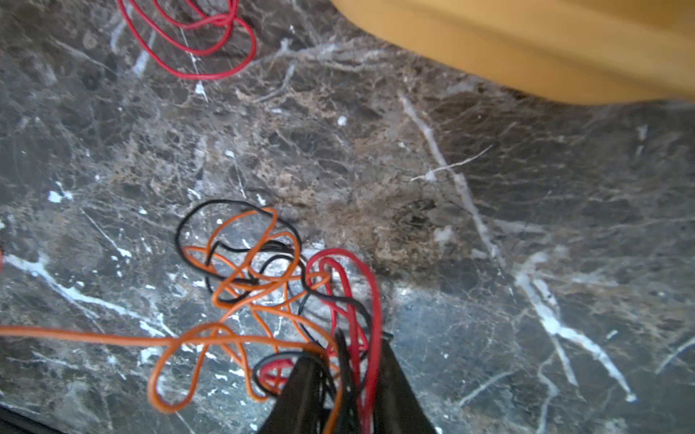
[request] Could you estimate how far the glossy yellow tray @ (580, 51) is from the camera?
[reply] 3.8 centimeters
[request] Shift needed to aim at the glossy yellow tray, excluding any forward motion?
[reply] right by 3.8 centimeters; up by 9.2 centimeters
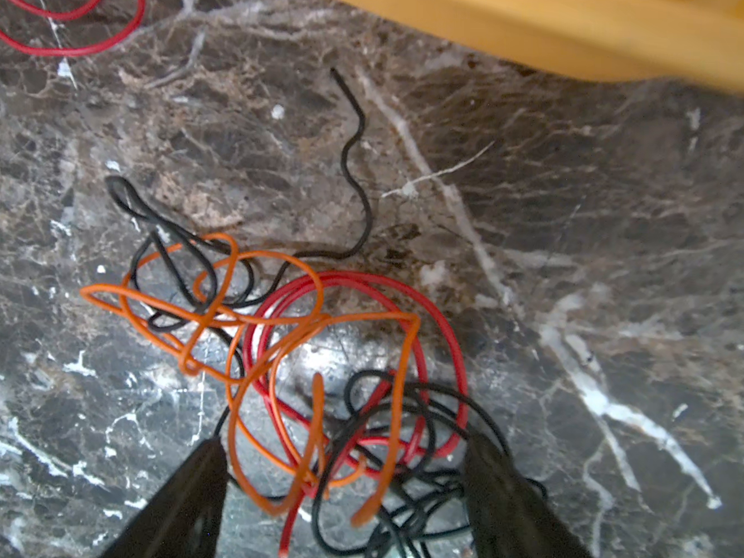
[request] Could you estimate how far the yellow tray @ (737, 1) is from the camera?
[reply] 8.7 centimeters
[request] Shift needed to aim at the yellow tray, excluding any forward motion?
[reply] right by 9.3 centimeters; up by 9.6 centimeters
